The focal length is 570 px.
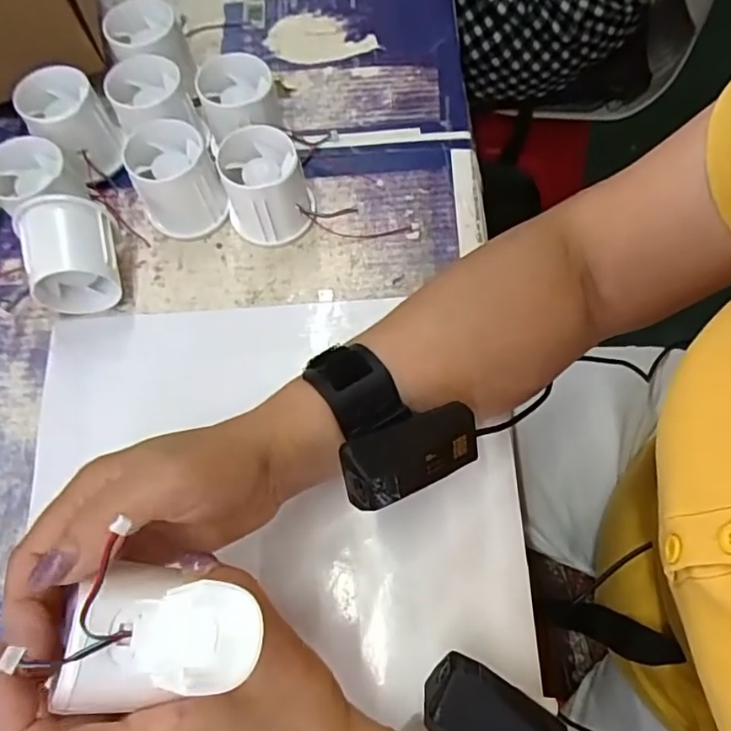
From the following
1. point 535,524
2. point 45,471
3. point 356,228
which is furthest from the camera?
point 535,524

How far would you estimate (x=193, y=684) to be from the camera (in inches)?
6.43

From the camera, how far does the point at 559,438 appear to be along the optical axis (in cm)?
46.7

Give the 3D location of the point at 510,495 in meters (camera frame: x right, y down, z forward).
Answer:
(0.085, 0.077, 0.318)

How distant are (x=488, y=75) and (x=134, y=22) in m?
0.449

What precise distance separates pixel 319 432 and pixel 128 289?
211 millimetres

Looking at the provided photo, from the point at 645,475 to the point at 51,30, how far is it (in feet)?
1.683

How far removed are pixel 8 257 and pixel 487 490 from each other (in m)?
0.369

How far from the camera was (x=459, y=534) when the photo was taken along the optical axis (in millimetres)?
312

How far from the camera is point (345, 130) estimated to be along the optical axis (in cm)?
46.6

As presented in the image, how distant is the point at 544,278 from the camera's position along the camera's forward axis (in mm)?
306

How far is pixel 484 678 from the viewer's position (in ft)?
0.738

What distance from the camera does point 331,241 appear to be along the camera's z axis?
416 millimetres

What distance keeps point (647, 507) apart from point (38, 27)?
527 millimetres

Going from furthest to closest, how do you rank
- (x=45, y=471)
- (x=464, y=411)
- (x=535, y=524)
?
(x=535, y=524) > (x=45, y=471) > (x=464, y=411)

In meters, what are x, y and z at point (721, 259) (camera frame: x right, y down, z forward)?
(0.168, -0.048, 0.269)

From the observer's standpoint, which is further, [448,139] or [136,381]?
[448,139]

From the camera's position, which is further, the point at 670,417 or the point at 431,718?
the point at 670,417

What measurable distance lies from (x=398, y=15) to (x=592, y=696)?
0.602 meters

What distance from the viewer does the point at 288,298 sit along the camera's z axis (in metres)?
0.398

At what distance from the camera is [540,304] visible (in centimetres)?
30.5

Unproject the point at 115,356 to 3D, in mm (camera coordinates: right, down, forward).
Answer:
(-160, -2, 384)

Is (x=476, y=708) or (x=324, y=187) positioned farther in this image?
(x=324, y=187)
